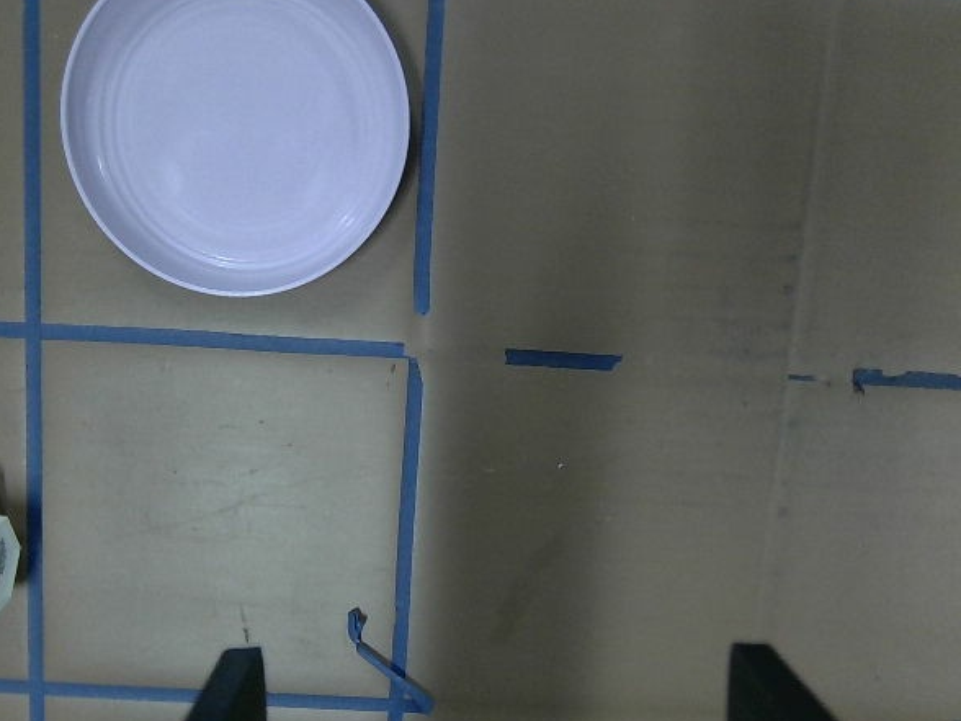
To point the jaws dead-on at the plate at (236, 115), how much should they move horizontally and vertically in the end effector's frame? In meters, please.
left: 0.136; up: 0.185

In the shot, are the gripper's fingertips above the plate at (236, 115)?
no

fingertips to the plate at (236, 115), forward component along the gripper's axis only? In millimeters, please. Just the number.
313

